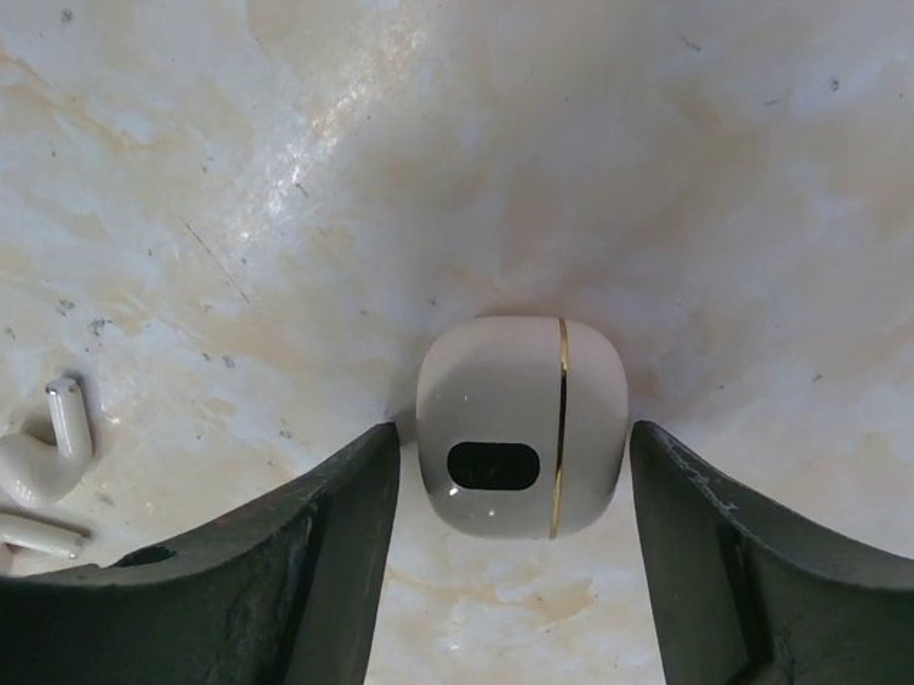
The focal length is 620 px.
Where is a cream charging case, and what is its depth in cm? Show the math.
Location: (524, 379)
Endpoints: (522, 318), (522, 536)
Size in the image = 536 − 318 = 218 px
True size ≈ 4.8 cm
Distance = focal length × true size / size in the image = 620 × 4.8 / 218 = 13.7 cm
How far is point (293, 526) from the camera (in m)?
0.08
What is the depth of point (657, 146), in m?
0.12
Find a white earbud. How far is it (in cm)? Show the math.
Location: (39, 471)
Endpoints: (10, 494), (84, 409)
Size in the image = √((84 − 10)² + (494 − 409)²) = 113 px
True size ≈ 2.5 cm
Distance = focal length × true size / size in the image = 620 × 2.5 / 113 = 13.7 cm
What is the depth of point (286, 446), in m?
0.15
